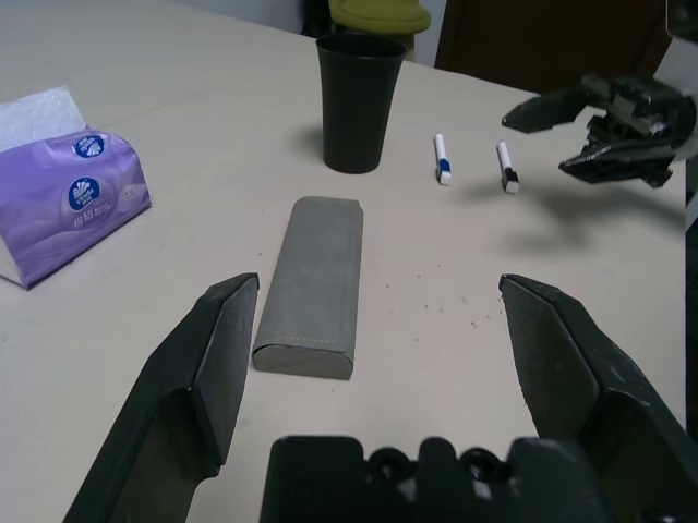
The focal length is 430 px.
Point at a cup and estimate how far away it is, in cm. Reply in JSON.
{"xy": [360, 64], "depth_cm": 35.1}
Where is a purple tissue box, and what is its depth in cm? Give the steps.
Pixel: (71, 187)
Endpoints: (47, 140), (80, 253)
Span in the image = √((80 - 47)² + (253 - 140)²) = 118 px
Real span ≈ 8.2 cm
Distance from the camera = focal length × real span / span in the image = 430 × 8.2 / 118 = 29.9 cm
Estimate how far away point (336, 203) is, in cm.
34.0
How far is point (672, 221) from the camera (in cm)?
39.9
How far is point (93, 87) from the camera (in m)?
0.550
